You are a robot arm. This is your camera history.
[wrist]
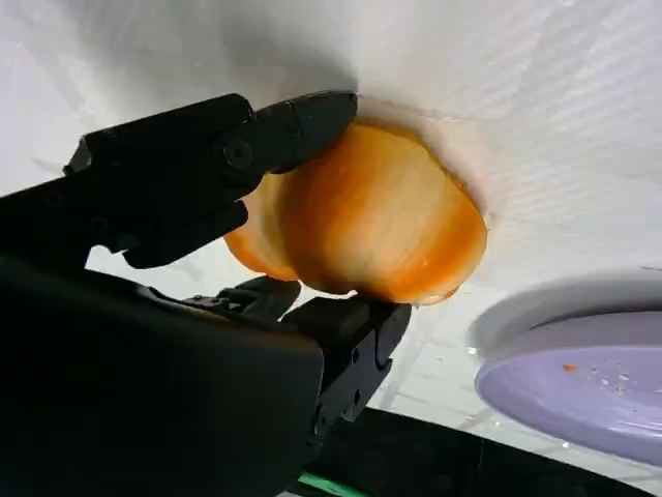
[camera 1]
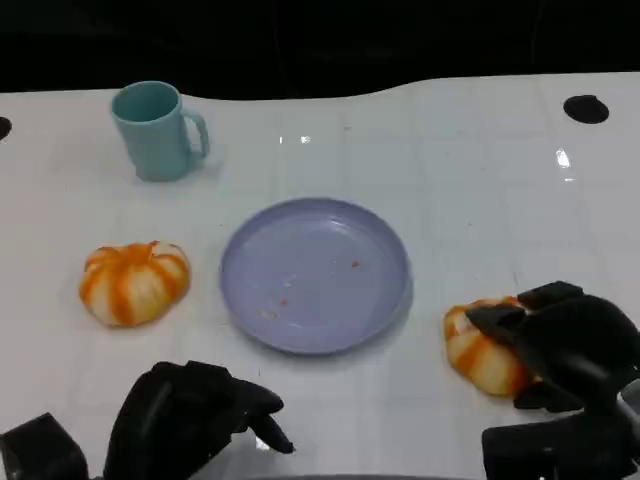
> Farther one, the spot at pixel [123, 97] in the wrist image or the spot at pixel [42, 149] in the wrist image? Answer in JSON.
{"answer": "spot at pixel [42, 149] in the wrist image"}
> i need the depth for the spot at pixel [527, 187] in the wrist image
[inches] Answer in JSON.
{"answer_in": 5.7}
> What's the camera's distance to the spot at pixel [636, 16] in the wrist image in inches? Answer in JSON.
{"answer_in": 3.7}
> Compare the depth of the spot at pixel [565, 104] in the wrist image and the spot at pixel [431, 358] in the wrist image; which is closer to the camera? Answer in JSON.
{"answer": "spot at pixel [565, 104] in the wrist image"}
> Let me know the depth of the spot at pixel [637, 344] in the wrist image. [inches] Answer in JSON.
{"answer_in": 6.3}
